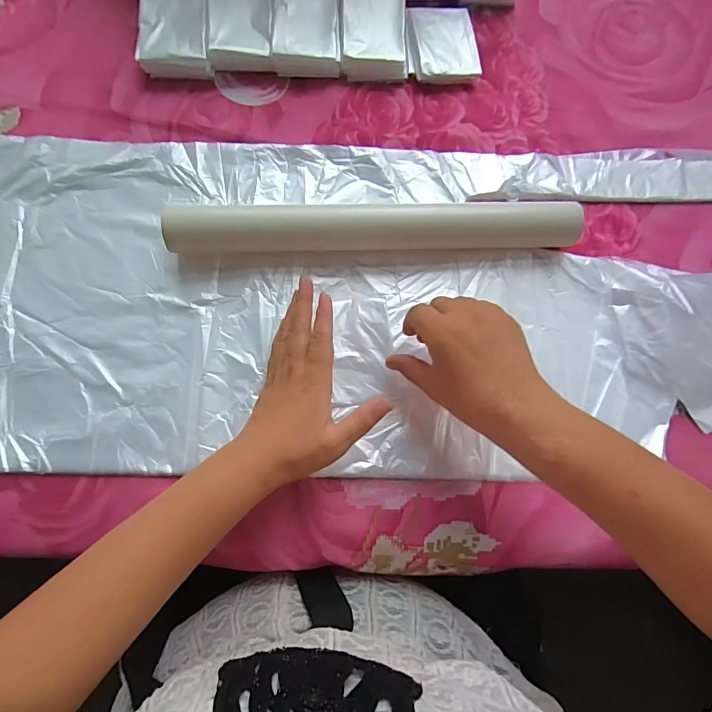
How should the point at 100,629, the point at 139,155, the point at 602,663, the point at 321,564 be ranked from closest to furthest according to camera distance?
the point at 100,629
the point at 321,564
the point at 139,155
the point at 602,663

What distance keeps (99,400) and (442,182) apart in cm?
36.5

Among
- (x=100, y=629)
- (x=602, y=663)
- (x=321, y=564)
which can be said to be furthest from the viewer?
(x=602, y=663)

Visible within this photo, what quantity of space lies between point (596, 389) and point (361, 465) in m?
0.216

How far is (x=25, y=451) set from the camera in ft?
1.083

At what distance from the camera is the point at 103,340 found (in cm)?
35.3

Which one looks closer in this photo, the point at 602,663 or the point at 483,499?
the point at 483,499

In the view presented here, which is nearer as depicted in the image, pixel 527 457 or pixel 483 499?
pixel 527 457

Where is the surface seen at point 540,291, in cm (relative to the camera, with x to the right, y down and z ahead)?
(16.7, -5.9, 38.7)

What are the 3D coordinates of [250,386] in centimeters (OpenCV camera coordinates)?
(-9.0, 2.6, 35.4)

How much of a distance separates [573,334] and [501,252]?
0.321 ft

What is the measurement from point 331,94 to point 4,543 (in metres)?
0.496

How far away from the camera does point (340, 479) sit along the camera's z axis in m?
0.348

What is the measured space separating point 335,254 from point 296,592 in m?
0.292

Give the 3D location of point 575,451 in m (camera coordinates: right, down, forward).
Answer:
(0.128, 0.056, 0.251)

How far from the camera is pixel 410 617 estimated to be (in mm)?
336

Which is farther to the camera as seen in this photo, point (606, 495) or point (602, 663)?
point (602, 663)

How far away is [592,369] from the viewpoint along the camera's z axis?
37.8 centimetres

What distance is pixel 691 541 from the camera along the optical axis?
0.229 m

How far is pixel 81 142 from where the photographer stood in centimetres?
37.9

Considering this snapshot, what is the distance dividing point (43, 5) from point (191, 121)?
0.197m

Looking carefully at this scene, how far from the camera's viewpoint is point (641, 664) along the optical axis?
0.428m

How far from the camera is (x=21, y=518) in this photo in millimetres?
330
